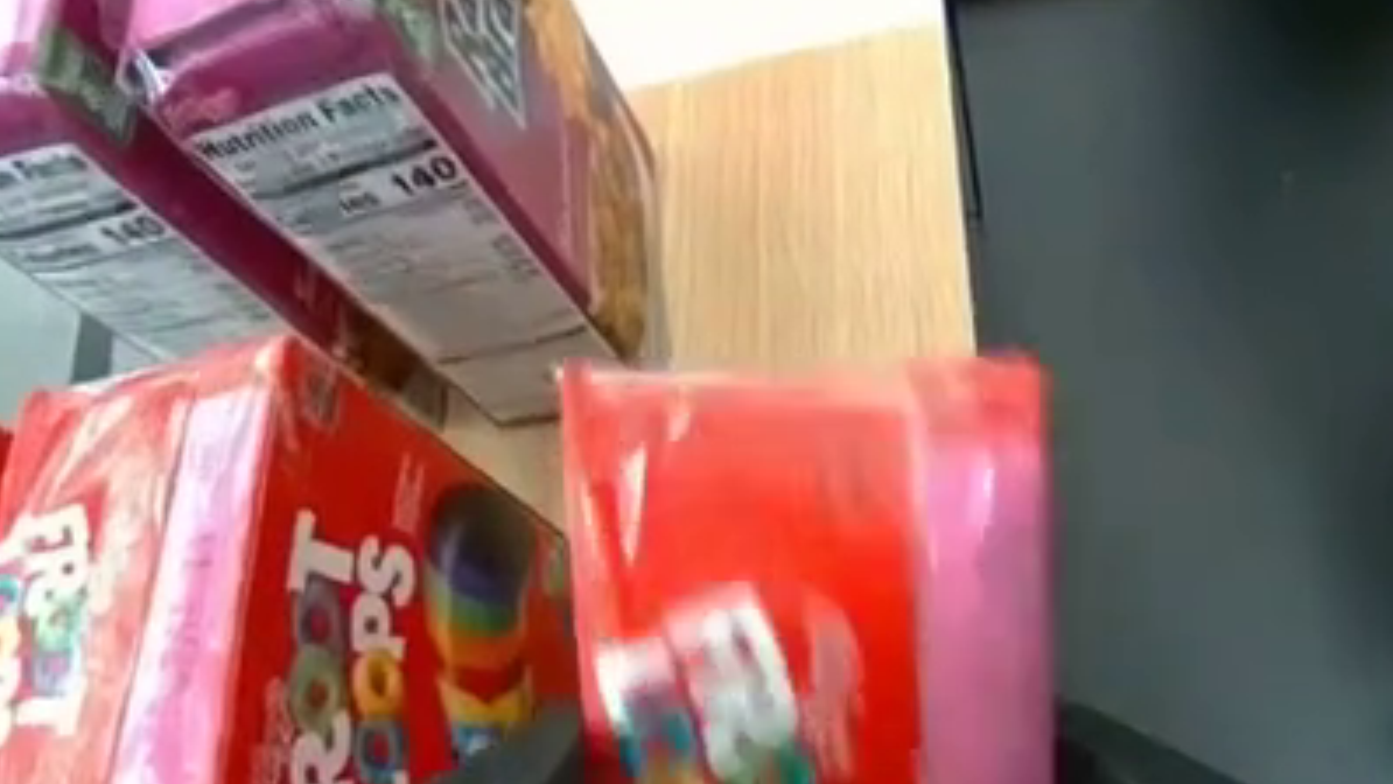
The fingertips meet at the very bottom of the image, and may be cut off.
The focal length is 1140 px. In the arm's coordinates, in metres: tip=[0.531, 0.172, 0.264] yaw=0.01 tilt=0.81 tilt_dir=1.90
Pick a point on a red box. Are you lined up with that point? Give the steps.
Red box: at (806, 782)
Where the gripper would land, going straight down: (818, 747)
Offset right in the picture ≈ 0.002 m
Offset up in the picture ≈ -0.007 m
Picture right, in the arm's axes = (cos(yaw), sin(yaw)) = (cos(0.01), sin(0.01)) = (1.000, 0.010)
Picture up, in the arm's axes = (-sin(yaw), cos(yaw)) = (-0.010, 1.000)
Move = offset right · picture right + offset up · picture up = 0.002 · (1.000, 0.010) + (-0.007) · (-0.010, 1.000) = (0.002, -0.007) m
Target = tip + move = (0.531, 0.172) + (0.002, -0.007) = (0.533, 0.165) m
Length of the move = √(0.002² + (-0.007)²) = 0.007 m
Lined up (within 0.02 m)? 0.007 < 0.02, so yes
